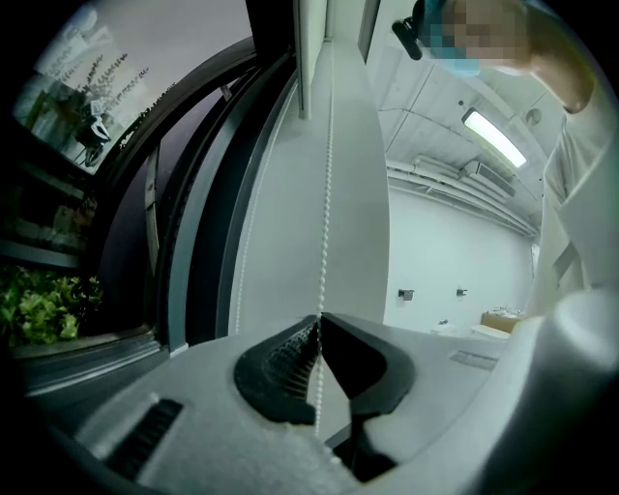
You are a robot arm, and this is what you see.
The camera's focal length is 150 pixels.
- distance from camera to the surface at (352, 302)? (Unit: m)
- 0.190 m
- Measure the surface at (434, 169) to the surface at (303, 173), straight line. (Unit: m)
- 2.072 m
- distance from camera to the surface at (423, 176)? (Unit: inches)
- 55.9 in
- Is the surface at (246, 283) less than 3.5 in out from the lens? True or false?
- false
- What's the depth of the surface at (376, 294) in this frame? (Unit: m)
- 0.191 m
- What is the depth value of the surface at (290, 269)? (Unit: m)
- 0.198 m
